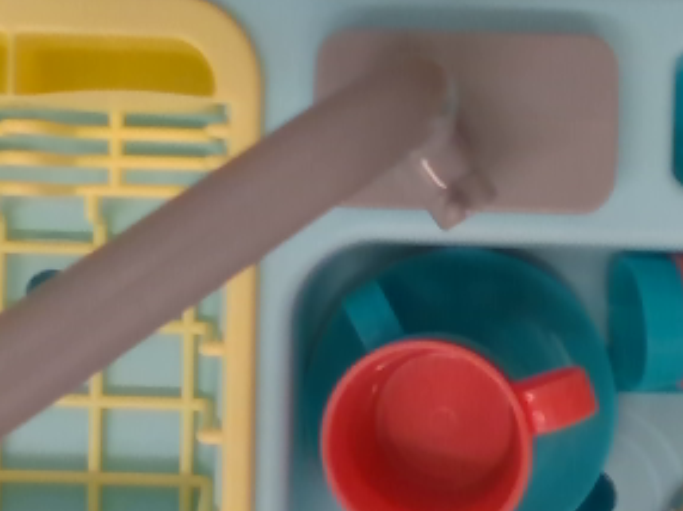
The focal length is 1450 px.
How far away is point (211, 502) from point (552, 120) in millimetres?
146

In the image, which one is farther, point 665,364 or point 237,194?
point 665,364

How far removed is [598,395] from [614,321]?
0.02 meters

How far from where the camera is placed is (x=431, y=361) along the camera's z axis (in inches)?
17.07

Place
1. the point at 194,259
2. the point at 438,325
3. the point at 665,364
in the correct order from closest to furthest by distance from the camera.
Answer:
the point at 194,259
the point at 665,364
the point at 438,325

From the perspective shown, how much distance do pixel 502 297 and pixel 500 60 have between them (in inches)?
3.84

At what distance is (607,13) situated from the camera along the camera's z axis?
0.41 metres

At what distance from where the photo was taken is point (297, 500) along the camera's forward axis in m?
0.43

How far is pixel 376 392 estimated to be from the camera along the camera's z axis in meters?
0.44

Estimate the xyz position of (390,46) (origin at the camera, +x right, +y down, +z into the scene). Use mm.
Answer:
(13, -57, 395)

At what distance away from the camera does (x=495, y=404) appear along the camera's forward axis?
1.396 feet

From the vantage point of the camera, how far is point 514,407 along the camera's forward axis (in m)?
0.39

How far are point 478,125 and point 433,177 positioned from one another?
38 millimetres

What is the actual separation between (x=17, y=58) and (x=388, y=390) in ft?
0.48

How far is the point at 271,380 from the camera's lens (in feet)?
1.35

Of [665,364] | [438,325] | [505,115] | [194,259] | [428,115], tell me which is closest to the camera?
[194,259]

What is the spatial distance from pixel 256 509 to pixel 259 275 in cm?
6.6

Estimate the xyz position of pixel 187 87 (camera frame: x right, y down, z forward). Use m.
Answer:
(-0.044, -0.048, 0.416)

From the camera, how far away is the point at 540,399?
0.40m

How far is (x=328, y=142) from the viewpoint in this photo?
25.0 centimetres

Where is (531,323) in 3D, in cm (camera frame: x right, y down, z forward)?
(6.0, 2.1, 46.3)

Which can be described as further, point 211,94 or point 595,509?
point 595,509
